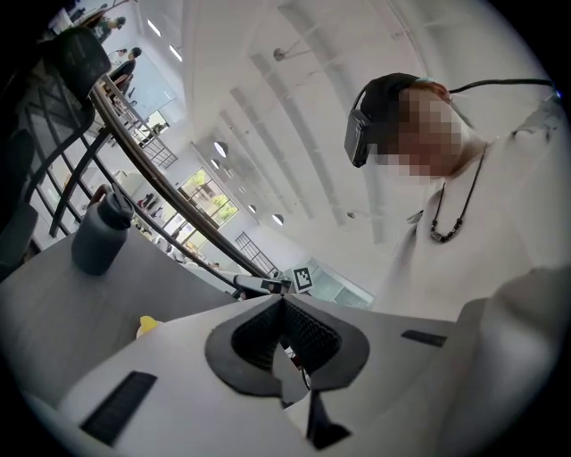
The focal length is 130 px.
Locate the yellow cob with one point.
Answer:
[147,324]

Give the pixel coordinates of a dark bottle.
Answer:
(102,235)

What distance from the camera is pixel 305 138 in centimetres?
238.7
